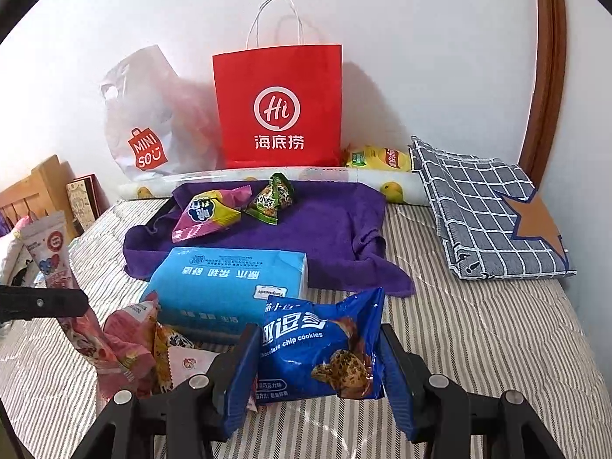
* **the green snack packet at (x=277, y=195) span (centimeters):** 7.7
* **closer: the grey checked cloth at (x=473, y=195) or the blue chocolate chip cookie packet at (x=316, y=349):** blue chocolate chip cookie packet
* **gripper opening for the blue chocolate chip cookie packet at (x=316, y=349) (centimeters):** 4.8
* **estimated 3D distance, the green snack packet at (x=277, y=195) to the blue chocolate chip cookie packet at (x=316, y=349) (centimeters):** 32.6
